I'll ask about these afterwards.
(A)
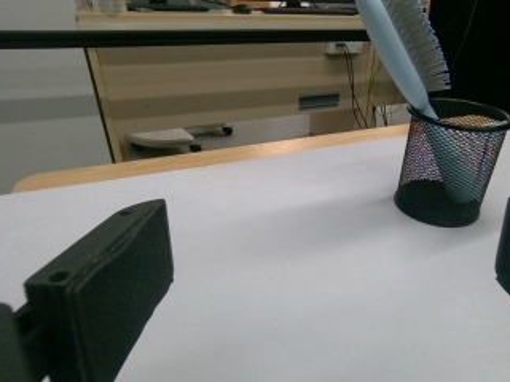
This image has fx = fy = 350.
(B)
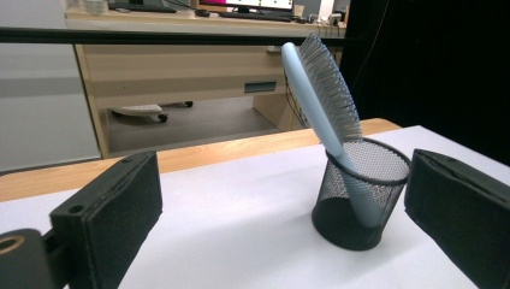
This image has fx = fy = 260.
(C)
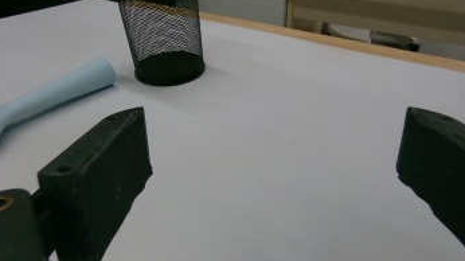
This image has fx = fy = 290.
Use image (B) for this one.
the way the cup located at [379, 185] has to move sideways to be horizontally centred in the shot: left.
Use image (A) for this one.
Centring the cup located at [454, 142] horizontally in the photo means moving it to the left.
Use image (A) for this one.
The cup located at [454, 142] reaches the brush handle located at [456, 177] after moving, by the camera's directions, 0 in right, 1 in down and 1 in forward.
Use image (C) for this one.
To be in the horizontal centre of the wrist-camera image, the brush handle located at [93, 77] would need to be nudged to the right.
